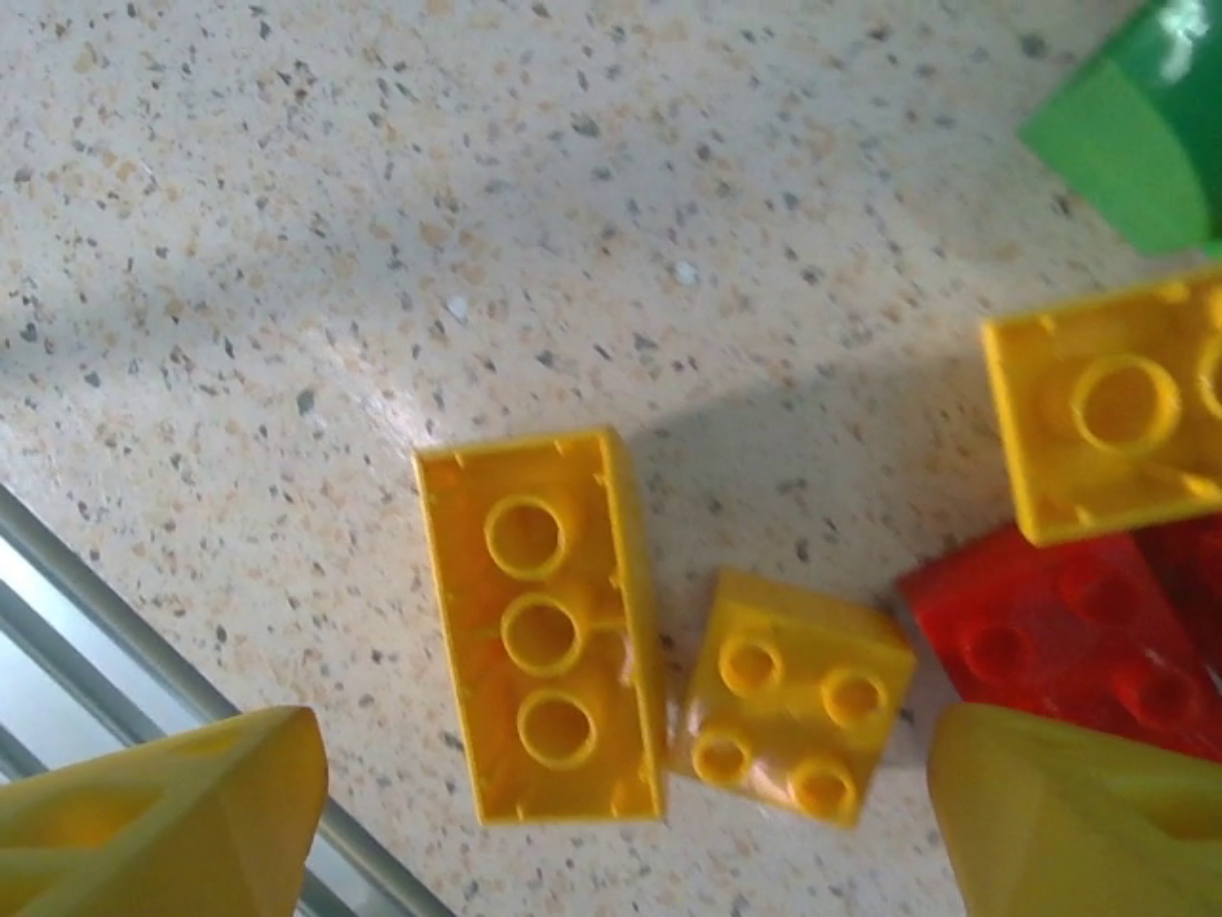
Input: If the robot exchanged the positions of the red brick near x=1060, y=640 and the long yellow brick near x=547, y=625, would the red brick near x=1060, y=640 appear on the left or right of the long yellow brick near x=547, y=625?
Output: left
Input: To slide the red brick near x=1060, y=640 away from the centre of the photo, which side of it should I push, right or left?
Output: left
